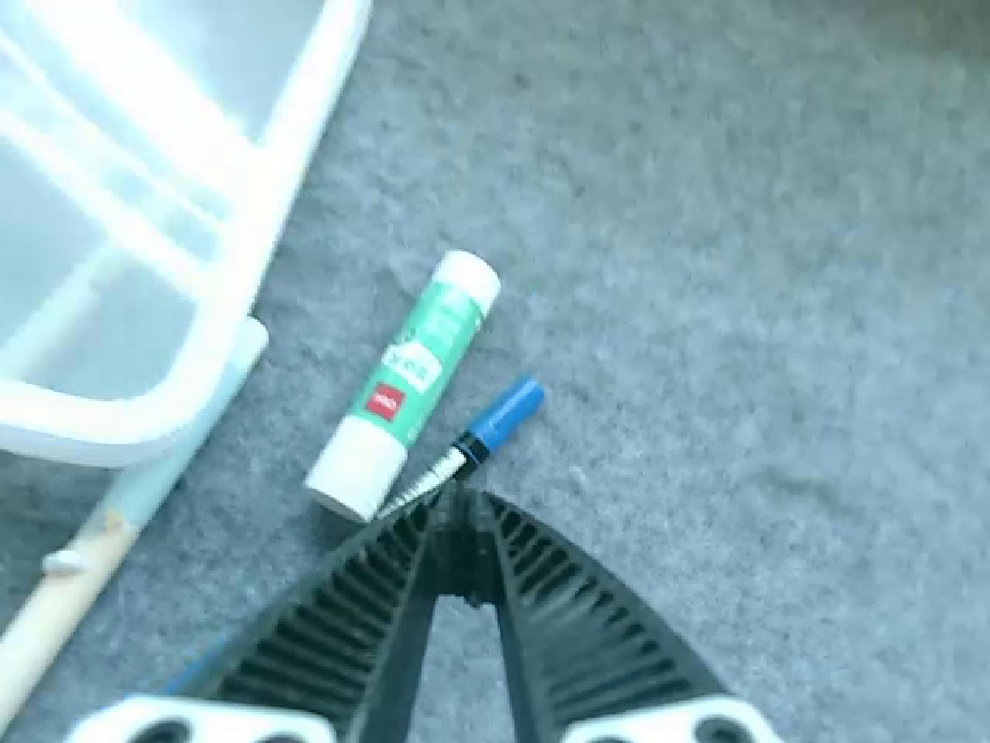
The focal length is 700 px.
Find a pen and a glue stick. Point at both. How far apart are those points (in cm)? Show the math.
Pen: at (494, 423), depth ≈ 19.3 cm
Glue stick: at (407, 384), depth ≈ 18.4 cm
Gap in the image plane ≈ 2.5 cm
Depth gap = 19.3 − 18.4 = 0.9 cm
Straight-line distance = √(gap in the image plane² + depth gap²) = √(2.5² + 0.9²) = 2.7 cm
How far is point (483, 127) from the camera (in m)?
0.240
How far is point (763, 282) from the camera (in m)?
0.234
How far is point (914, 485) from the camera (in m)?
0.215
